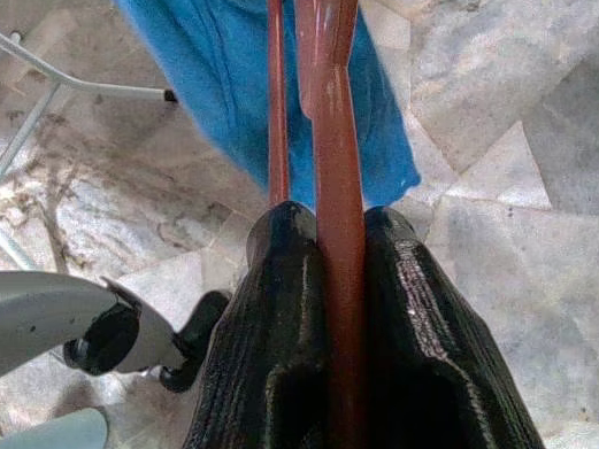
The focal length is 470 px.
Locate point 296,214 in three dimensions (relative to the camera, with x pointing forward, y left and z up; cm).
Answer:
(7.7, 0.1, 0.2)

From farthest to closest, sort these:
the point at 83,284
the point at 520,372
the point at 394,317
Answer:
the point at 520,372
the point at 83,284
the point at 394,317

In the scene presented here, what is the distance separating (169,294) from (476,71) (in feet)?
2.253

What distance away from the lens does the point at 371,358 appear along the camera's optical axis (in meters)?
0.067

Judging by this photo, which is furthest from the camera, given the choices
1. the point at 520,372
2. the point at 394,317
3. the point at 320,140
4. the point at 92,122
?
the point at 92,122

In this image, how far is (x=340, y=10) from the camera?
9.7 centimetres

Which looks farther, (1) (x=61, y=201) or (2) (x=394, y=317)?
(1) (x=61, y=201)

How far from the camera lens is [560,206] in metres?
0.730

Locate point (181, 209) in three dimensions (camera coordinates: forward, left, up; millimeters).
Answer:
(906, 230, 30)

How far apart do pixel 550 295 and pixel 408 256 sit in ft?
2.420

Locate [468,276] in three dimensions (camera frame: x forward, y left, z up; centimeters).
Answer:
(74.0, -26.8, -8.2)

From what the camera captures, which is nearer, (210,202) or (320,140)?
(320,140)

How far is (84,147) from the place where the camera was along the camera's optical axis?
102.3cm

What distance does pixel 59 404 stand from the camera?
87.4 centimetres

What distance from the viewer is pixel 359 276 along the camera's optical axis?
0.074 metres

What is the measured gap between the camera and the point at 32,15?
3.939ft

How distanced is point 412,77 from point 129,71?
62.9 centimetres

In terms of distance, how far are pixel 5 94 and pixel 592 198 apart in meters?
1.294

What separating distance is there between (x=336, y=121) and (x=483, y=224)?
72.3 cm

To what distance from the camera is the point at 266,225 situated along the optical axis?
0.076 meters

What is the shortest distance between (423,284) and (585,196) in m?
0.787

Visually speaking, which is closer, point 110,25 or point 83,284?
point 83,284

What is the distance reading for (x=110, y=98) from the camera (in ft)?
3.412
